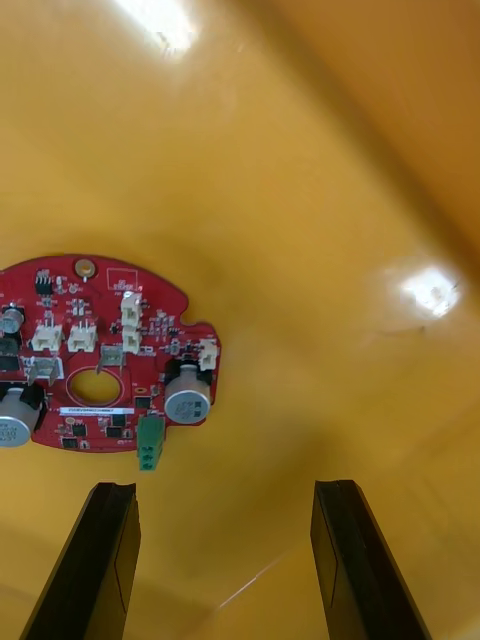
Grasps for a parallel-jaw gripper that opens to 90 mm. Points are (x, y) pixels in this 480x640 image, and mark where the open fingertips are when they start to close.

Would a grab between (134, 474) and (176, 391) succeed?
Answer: No

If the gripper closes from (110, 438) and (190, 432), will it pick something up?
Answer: Yes

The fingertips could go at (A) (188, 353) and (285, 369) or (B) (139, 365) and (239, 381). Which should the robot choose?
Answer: B

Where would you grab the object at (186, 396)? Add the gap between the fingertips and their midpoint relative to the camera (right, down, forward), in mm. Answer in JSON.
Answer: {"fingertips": [[146, 370], [230, 383]], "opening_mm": 31, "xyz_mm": [-15, 24, 143]}

